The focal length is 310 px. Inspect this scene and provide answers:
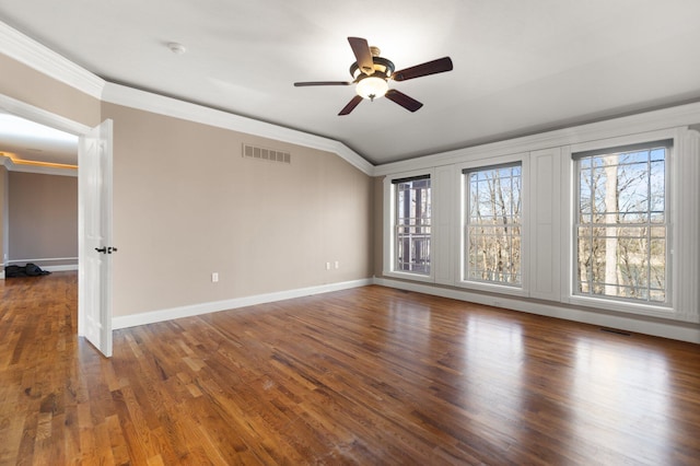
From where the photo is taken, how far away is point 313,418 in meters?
2.01

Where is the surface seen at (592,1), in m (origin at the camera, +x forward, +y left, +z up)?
(2.27, -1.75, 1.67)

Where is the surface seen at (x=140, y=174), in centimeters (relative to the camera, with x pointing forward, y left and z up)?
(386, 257, 72)

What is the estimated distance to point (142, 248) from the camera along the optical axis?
3.89 m

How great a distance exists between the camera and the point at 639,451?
5.58 feet

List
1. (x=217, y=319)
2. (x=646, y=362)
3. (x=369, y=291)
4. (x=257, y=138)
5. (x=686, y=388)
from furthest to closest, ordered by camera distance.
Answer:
1. (x=369, y=291)
2. (x=257, y=138)
3. (x=217, y=319)
4. (x=646, y=362)
5. (x=686, y=388)

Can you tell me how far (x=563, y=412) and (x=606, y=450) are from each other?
13.6 inches

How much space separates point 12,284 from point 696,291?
11022 mm

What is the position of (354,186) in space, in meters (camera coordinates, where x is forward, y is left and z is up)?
(6.48, -0.10, 0.96)

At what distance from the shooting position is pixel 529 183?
461 centimetres

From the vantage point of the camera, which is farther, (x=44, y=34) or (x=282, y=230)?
(x=282, y=230)

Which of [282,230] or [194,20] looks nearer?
[194,20]

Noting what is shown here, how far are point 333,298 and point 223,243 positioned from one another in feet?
6.58

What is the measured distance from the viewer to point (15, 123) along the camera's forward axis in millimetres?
5000

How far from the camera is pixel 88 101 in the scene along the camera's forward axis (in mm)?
3385

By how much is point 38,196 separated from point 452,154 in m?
10.3

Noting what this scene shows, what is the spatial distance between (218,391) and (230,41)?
294cm

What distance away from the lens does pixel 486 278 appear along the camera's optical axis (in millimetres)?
5281

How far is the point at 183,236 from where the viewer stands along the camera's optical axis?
420 cm

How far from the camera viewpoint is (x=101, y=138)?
3.03 m

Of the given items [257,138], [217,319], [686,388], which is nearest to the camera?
[686,388]

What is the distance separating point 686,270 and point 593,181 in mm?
1417

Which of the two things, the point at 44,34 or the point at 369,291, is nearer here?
the point at 44,34
